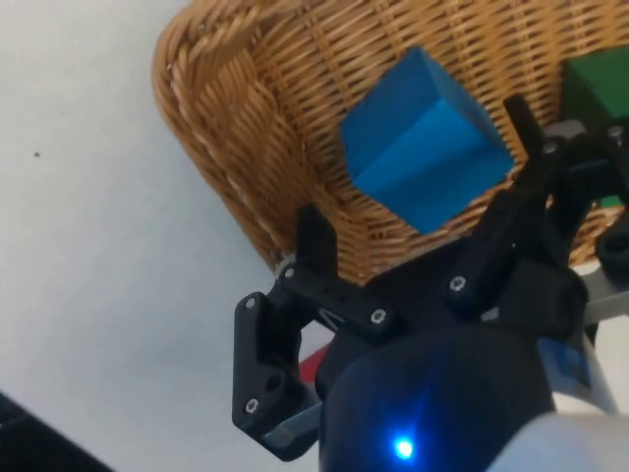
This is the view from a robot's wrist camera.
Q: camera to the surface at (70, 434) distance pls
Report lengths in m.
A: Its depth is about 0.48 metres.
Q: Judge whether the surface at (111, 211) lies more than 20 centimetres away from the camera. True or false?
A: true
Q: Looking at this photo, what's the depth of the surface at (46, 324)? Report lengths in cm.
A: Maybe 40 centimetres.
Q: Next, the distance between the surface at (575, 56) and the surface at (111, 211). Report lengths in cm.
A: Straight line: 25 centimetres.
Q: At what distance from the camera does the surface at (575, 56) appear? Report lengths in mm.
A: Estimated at 273 millimetres.
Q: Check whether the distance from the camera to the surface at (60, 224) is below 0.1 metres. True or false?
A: false
